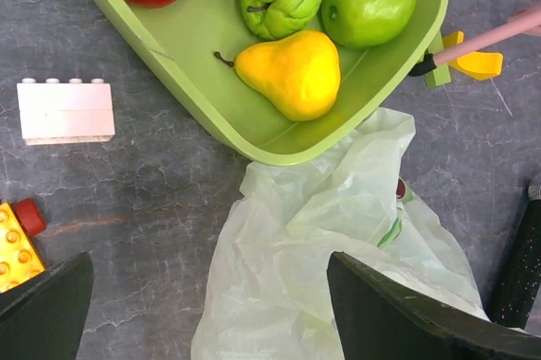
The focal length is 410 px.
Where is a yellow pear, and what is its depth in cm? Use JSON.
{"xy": [290, 71], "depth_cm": 33.0}
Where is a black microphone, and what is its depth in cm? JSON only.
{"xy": [532, 251], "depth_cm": 48.3}
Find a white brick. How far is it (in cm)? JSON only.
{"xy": [64, 110], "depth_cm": 29.1}
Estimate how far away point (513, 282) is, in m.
0.482
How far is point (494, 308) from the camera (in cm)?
48.3
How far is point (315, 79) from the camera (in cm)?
32.8
